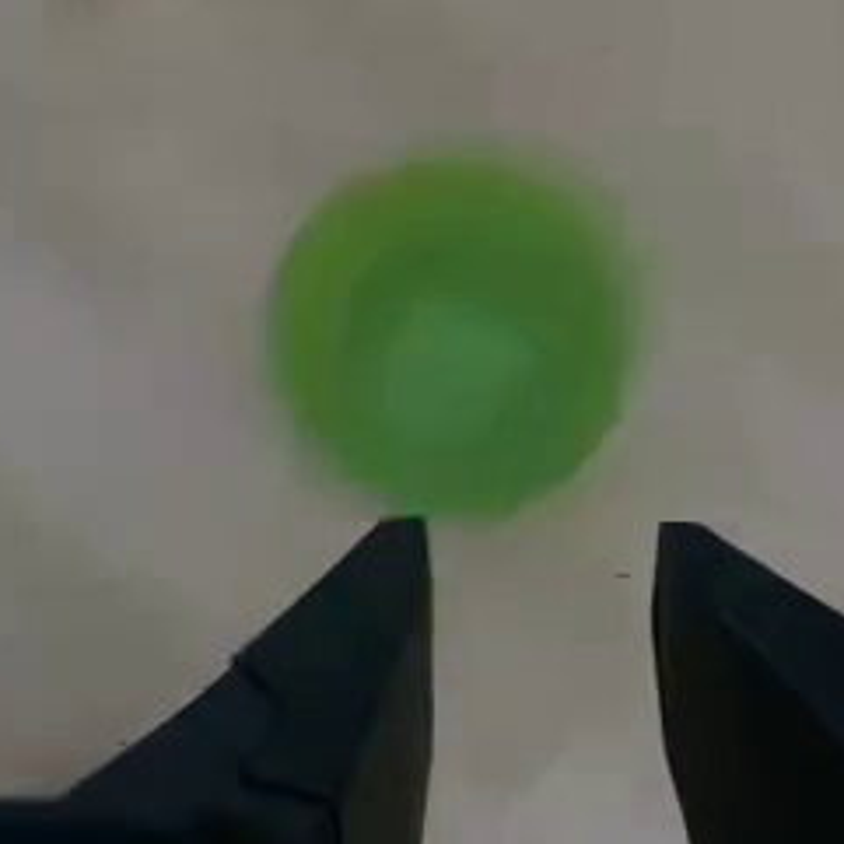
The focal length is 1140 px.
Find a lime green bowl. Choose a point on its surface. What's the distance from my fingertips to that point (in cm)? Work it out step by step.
Where the fingertips would meet: at (524, 564), depth: about 10.9 cm
Lime green bowl: at (450, 330), depth: about 41.0 cm
Forward = object depth - fingertip depth = 41.0 - 10.9 = 30.1 cm
Right of the fingertips: about 0.2 cm
Down from the fingertips: about -3.3 cm
Distance = sqrt(forward^2 + right^2 + down^2) = sqrt(30.1^2 + 0.2^2 + (-3.3)^2) = 30.3 cm
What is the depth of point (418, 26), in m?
0.42
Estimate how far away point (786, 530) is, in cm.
39.0
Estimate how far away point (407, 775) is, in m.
0.09
